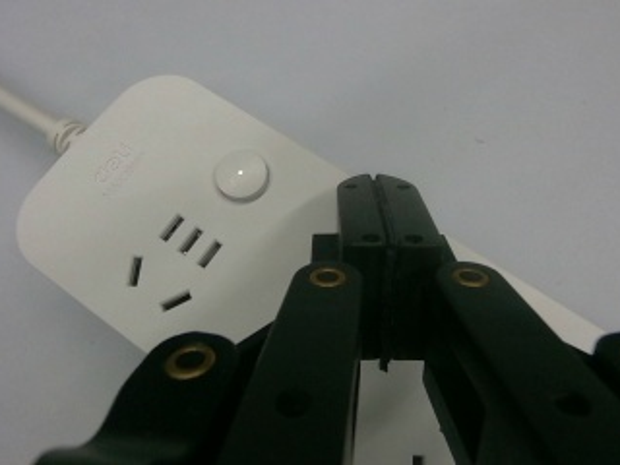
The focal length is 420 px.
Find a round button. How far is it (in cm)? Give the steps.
Location: (241, 171)
Edges: (214, 175), (268, 175)
Span in pixels = 268 - 214 = 54 px
Physical span ≈ 1.5 cm
Depth = focal length × physical span / span in pixels = 420 × 1.5 / 54 = 11.7 cm
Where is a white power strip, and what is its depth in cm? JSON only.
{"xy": [181, 204], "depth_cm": 11.3}
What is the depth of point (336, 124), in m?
0.157
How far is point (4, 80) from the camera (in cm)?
16.2
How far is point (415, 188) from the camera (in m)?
0.107
